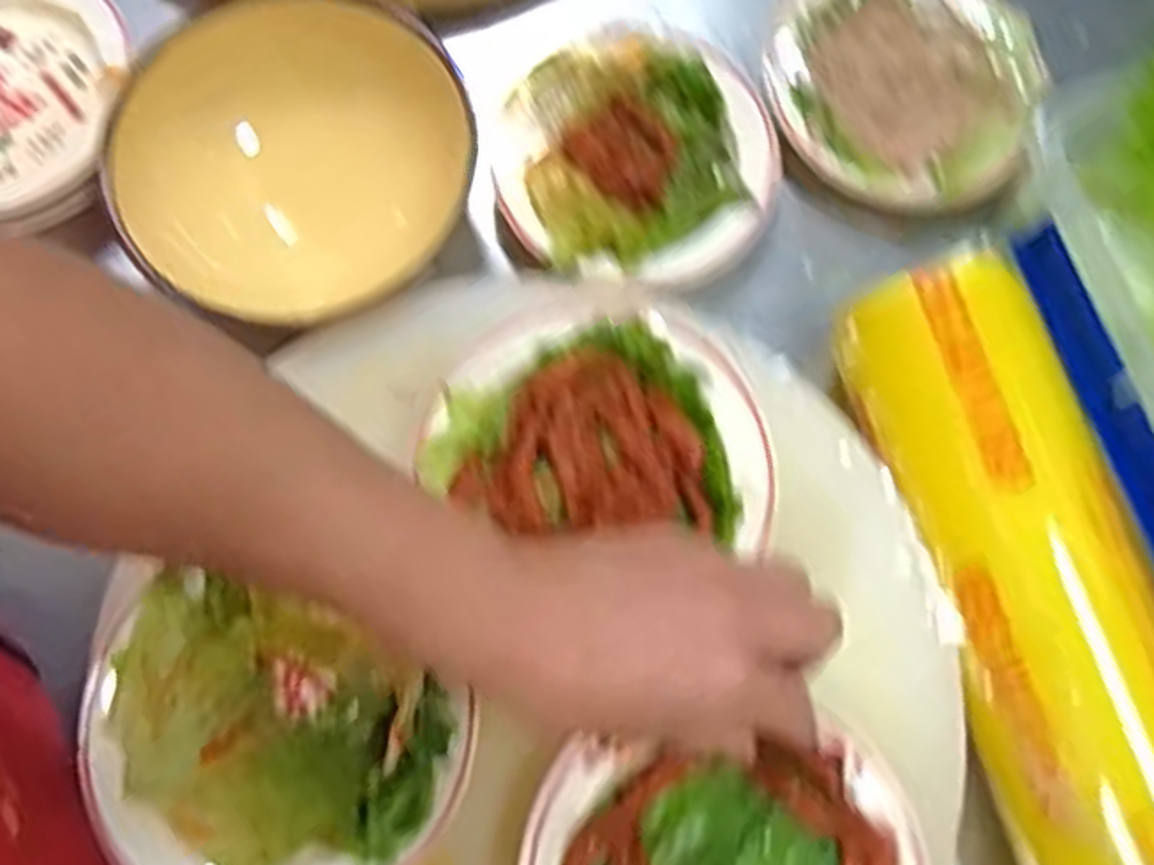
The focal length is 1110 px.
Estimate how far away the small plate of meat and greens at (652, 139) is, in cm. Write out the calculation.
Endpoints: (487, 158), (781, 158)
True size ≈ 16.4 cm
Size in the image = 781 - 487 = 294 px
Distance from the camera = focal length × true size / size in the image = 1110 × 16.4 / 294 = 61.9 cm
